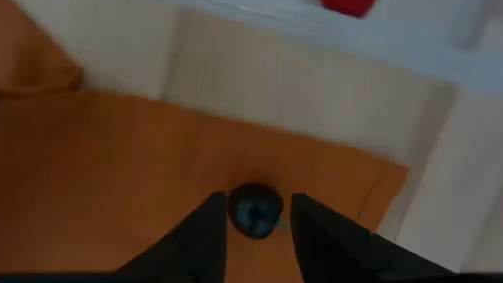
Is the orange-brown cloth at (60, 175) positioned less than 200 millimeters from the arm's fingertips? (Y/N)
Y
